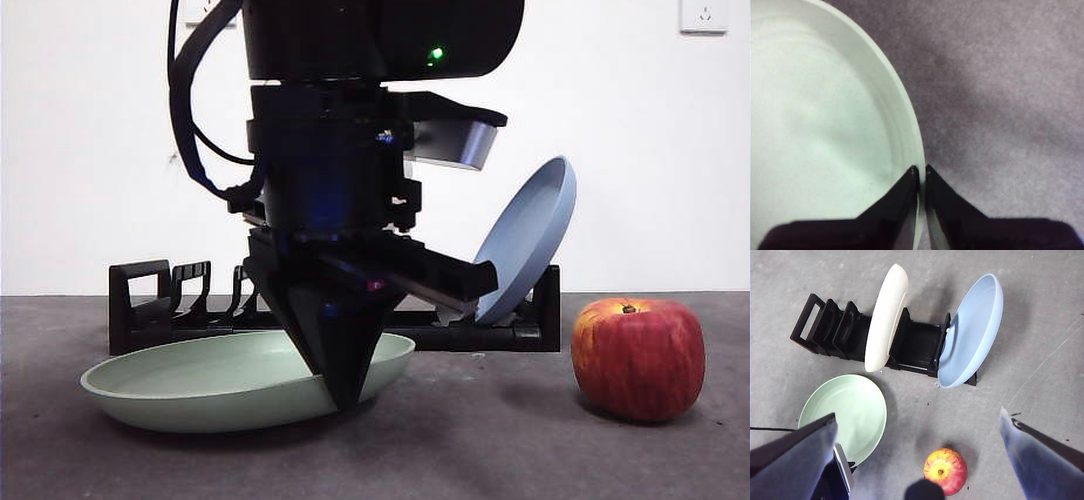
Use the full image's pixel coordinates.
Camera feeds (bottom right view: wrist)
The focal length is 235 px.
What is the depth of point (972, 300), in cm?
44.0
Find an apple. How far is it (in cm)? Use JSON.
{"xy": [946, 470], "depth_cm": 36.9}
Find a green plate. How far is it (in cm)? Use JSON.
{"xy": [844, 412], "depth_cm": 50.9}
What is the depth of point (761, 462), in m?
0.08
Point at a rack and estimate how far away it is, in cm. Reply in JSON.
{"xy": [828, 328], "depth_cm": 55.3}
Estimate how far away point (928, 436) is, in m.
0.45
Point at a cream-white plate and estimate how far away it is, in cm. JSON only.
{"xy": [887, 314], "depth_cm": 34.1}
